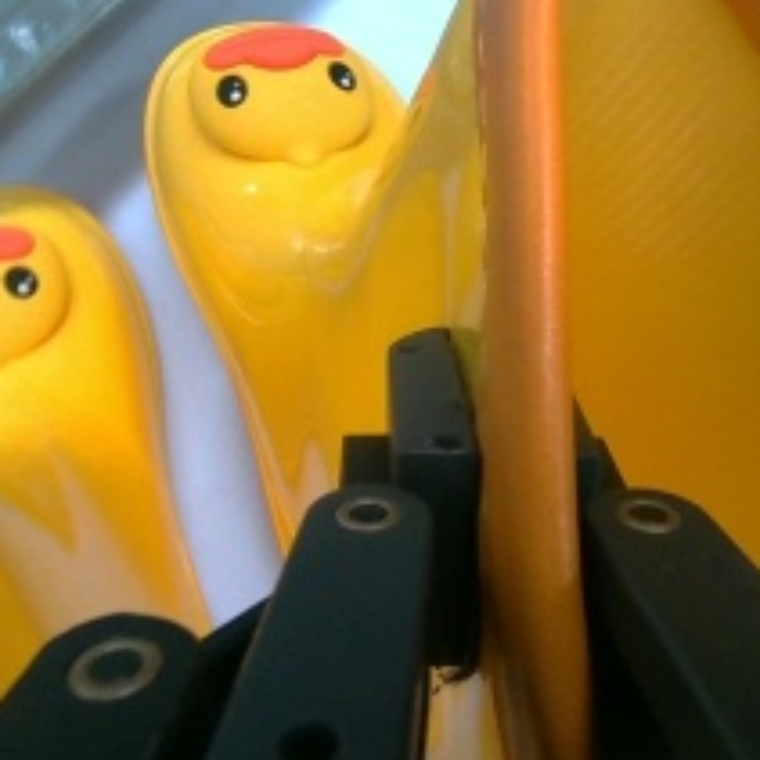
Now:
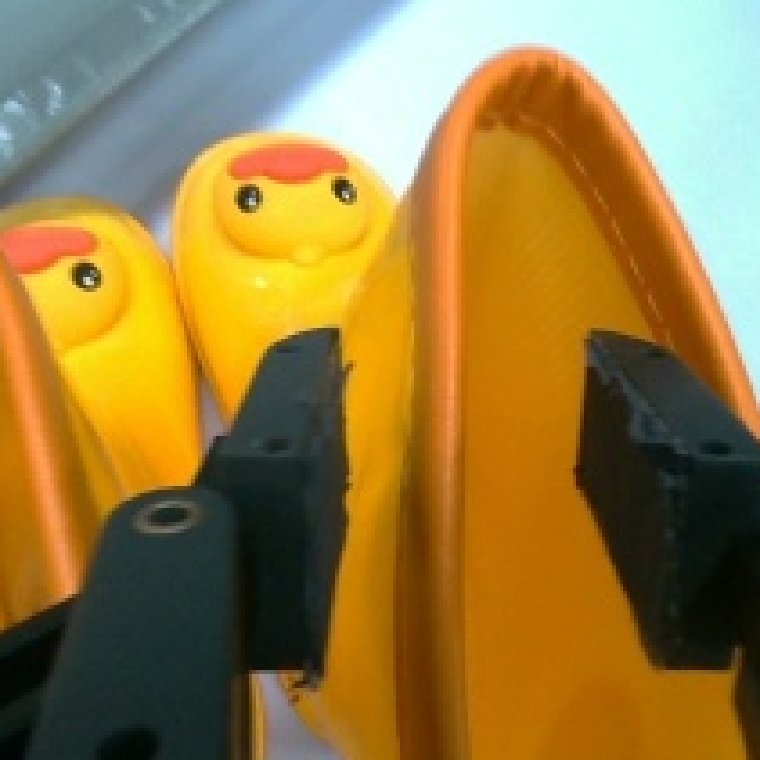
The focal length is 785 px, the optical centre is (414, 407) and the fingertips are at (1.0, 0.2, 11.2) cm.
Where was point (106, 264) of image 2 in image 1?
[43, 267]
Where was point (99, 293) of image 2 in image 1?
[34, 301]
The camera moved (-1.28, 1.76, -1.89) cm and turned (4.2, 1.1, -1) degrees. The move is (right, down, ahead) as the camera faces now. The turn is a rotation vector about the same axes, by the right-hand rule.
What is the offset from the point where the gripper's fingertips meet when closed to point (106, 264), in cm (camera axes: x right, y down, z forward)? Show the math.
Match in image 1: (43, 267)
Lens distortion: small
Without the rotation = (43, 267) rotated by (-4.2, -1.1, 1) degrees = (30, 318)
Shift in x = 30 - 106 = -76 px
Pixels from centre = 30 - 414 = -384 px
Depth = (focal length * move right - pixels from centre * move ahead) / shift = (785 * (-1.28) - (-384) * (-1.89)) / (-76) = (-1004.8 - 725.76) / (-76) = -1730.56 / (-76) = 22.8 cm
Right of the camera = (x - centre x) * depth / focal length = (106 - 414) * 22.8 / 785 = -8.9 cm
Down from the camera = (y - centre y) * depth / focal length = (264 - 407) * 22.8 / 785 = -4.2 cm
From the fingertips = (right, down, depth) - fingertips = (-8.9, -4.2, 22.8) - (1.0, 0.2, 11.2) = (-9.9, -4.4, 11.6) cm
Between the fingers? no
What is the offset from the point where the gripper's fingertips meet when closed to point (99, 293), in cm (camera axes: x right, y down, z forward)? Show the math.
Match in image 1: (34, 301)
Lens distortion: small
Without the rotation = (34, 301) rotated by (-4.2, -1.1, 1) degrees = (20, 352)
Shift in x = 20 - 99 = -79 px
Pixels from centre = 20 - 414 = -394 px
Depth = (focal length * move right - pixels from centre * move ahead) / shift = (785 * (-1.28) - (-394) * (-1.89)) / (-79) = (-1004.8 - 744.66) / (-79) = -1749.46 / (-79) = 22.1 cm
Right of the camera = (x - centre x) * depth / focal length = (99 - 414) * 22.1 / 785 = -8.9 cm
Down from the camera = (y - centre y) * depth / focal length = (293 - 407) * 22.1 / 785 = -3.2 cm
From the fingertips = (right, down, depth) - fingertips = (-8.9, -3.2, 22.1) - (1.0, 0.2, 11.2) = (-9.9, -3.4, 10.9) cm
Between the fingers? no
